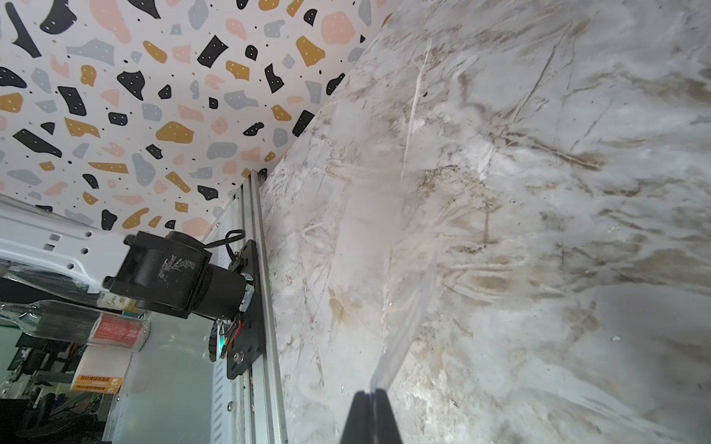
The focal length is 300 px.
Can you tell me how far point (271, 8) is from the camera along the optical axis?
53.6 cm

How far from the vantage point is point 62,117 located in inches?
21.22

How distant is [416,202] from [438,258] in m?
0.066

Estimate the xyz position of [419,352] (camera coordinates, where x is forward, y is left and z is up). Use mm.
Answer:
(222, -49, -93)

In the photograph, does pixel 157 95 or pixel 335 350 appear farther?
pixel 157 95

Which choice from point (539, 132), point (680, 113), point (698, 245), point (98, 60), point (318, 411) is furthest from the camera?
point (98, 60)

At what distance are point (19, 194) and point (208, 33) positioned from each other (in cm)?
44.3

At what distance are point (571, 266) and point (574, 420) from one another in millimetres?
79

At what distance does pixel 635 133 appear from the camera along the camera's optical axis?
0.181 metres

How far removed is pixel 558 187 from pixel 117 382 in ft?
3.066

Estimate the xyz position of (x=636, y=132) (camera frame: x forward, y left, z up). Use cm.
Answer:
(18.0, -17.6, 5.2)

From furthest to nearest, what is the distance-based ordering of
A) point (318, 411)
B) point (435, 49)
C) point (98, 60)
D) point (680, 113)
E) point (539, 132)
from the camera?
point (98, 60) → point (435, 49) → point (318, 411) → point (539, 132) → point (680, 113)

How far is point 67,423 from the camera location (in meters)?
1.849

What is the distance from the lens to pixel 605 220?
0.173 m

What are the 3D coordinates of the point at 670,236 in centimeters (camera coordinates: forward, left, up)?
(14.9, -16.6, -0.8)

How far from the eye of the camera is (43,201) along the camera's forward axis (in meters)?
0.599

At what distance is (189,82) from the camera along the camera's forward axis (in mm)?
562

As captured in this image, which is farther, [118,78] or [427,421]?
[118,78]

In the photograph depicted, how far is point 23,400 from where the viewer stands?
1.950 meters

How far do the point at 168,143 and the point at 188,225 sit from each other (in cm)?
18.0

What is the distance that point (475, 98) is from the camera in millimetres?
292

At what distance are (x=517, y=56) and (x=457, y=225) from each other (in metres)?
0.161

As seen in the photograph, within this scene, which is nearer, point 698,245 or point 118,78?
point 698,245
